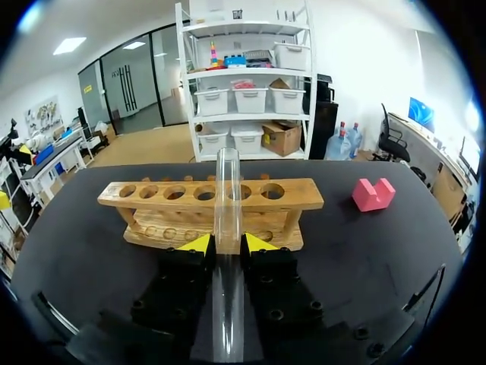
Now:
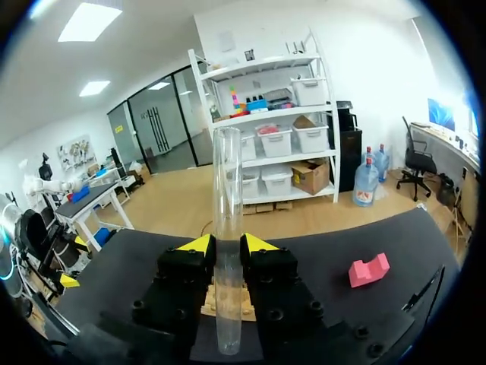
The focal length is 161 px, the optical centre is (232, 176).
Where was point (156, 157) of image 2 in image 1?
[122, 118]
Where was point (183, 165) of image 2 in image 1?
[149, 125]
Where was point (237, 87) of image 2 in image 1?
[217, 44]
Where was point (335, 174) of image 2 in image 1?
[306, 139]
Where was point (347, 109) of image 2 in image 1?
[326, 83]
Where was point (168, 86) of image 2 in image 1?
[144, 46]
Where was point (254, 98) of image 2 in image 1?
[233, 56]
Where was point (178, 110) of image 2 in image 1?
[151, 71]
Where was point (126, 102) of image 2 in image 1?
[98, 60]
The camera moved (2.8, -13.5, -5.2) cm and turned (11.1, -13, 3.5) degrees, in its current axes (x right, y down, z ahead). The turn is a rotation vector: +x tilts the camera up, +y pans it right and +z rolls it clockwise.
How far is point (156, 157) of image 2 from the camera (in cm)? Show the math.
Match in image 1: (122, 118)
Lens distortion: too large to triangulate
Depth by eye ≈ 387.2 cm
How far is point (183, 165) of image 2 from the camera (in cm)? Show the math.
Match in image 1: (149, 125)
Lens distortion: too large to triangulate
Depth by eye ≈ 379.8 cm
